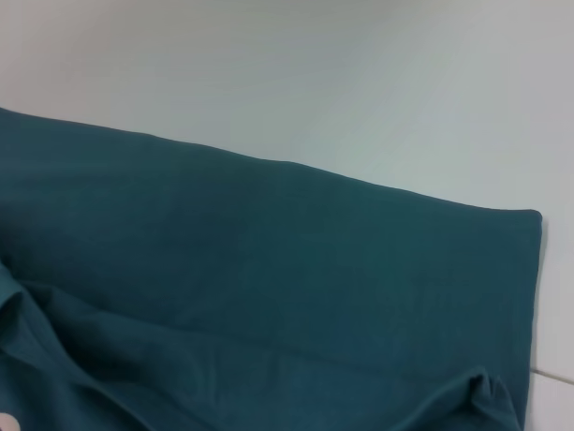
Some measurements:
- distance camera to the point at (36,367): 38 centimeters.
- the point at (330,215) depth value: 47 centimeters.
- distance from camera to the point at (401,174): 50 centimeters.
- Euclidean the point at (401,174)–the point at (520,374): 20 centimeters.
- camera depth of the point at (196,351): 38 centimeters.
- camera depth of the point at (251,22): 72 centimeters.
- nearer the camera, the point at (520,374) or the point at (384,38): The point at (520,374).
